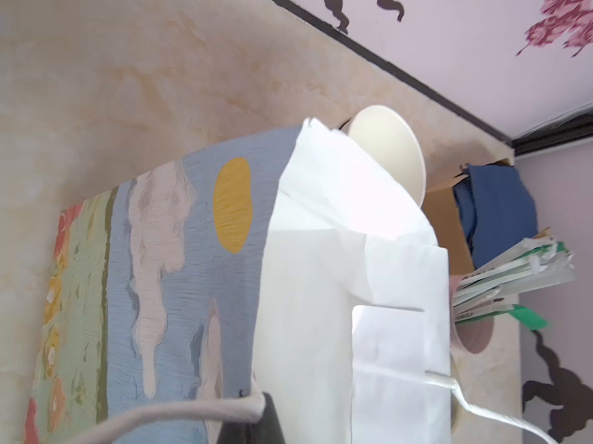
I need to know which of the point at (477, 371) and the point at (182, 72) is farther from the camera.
point at (477, 371)
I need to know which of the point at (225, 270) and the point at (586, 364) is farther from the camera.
point at (586, 364)
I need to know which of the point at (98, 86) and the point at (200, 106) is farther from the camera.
point at (200, 106)
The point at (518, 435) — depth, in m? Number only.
0.709
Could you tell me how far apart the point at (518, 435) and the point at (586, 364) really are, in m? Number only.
0.183
